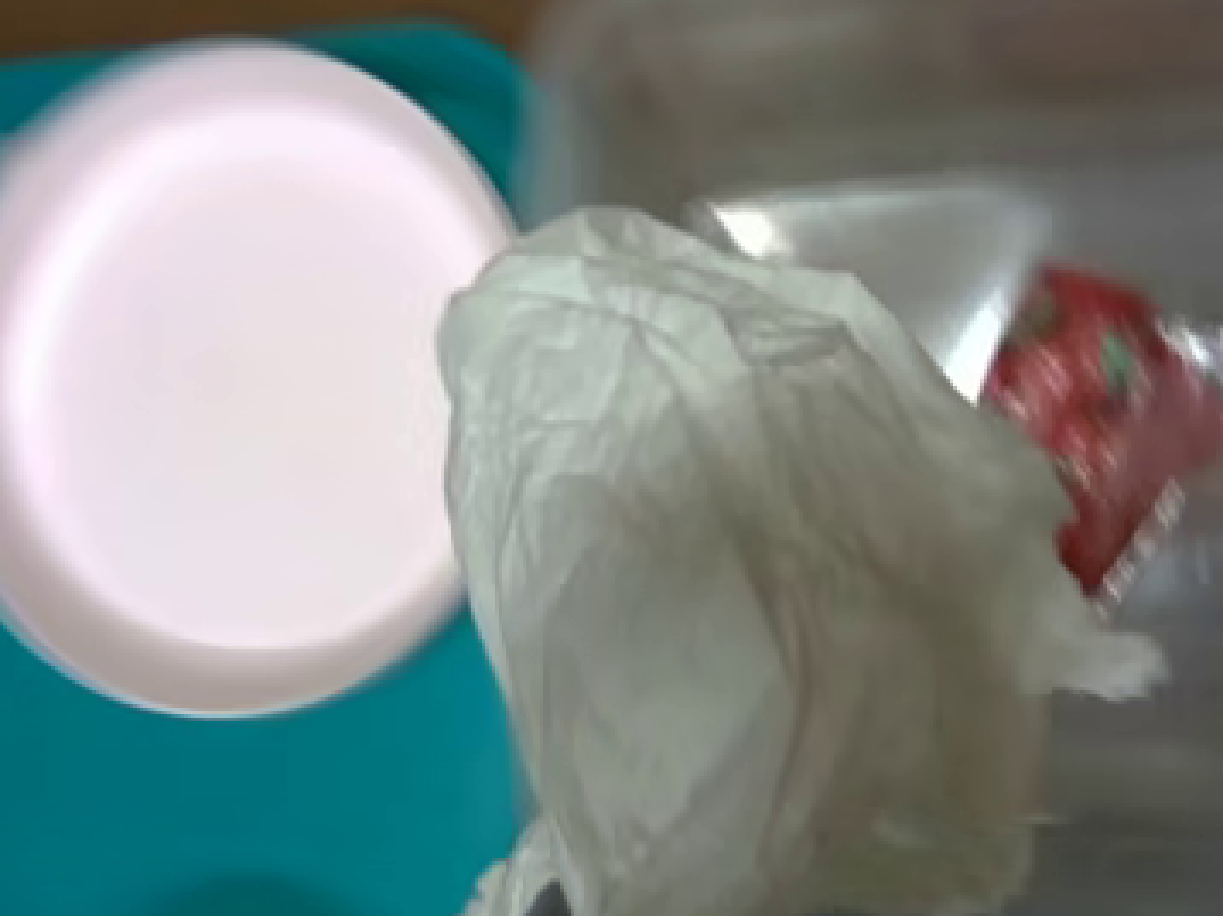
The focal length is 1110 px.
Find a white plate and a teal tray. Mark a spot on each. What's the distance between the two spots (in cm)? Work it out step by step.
White plate: at (230, 230), depth: about 31.6 cm
Teal tray: at (155, 873), depth: about 32.9 cm
Difference across the image: about 19.0 cm
Depth difference = 32.9 - 31.6 = 1.3 cm
Distance = sqrt(difference across the image^2 + depth difference^2) = sqrt(19.0^2 + 1.3^2) = 19.0 cm
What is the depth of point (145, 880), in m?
0.330
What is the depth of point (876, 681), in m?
0.100
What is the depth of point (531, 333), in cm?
10.5
